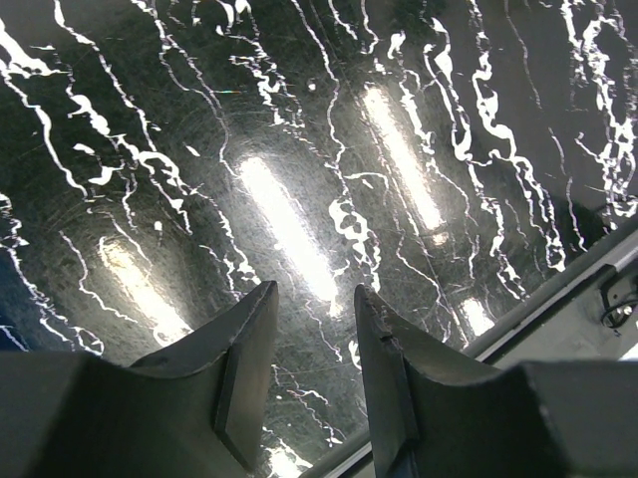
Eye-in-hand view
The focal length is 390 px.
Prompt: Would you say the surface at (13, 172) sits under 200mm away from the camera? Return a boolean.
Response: false

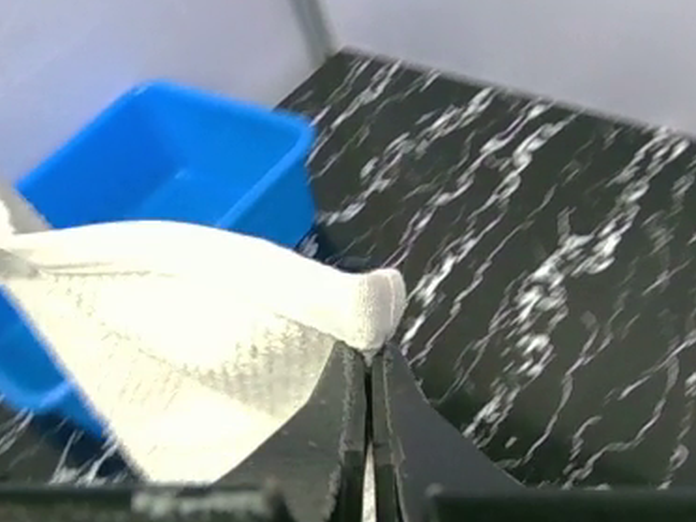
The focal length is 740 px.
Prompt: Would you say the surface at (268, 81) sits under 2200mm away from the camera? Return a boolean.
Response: true

